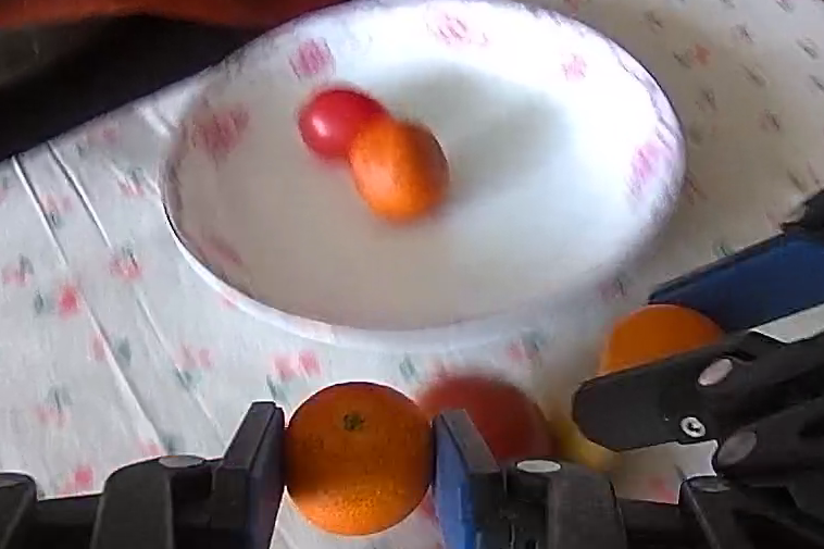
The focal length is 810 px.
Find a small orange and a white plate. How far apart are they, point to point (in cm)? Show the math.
Small orange: at (354, 440), depth ~ 14.3 cm
White plate: at (560, 136), depth ~ 30.9 cm
Difference across the image ~ 11.0 cm
Depth difference = 30.9 - 14.3 = 16.6 cm
Straight-line distance = sqrt(difference across the image**2 + depth difference**2) = sqrt(11.0**2 + 16.6**2) = 19.9 cm
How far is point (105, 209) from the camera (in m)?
0.313
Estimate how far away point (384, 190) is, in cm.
27.3
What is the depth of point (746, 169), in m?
0.295
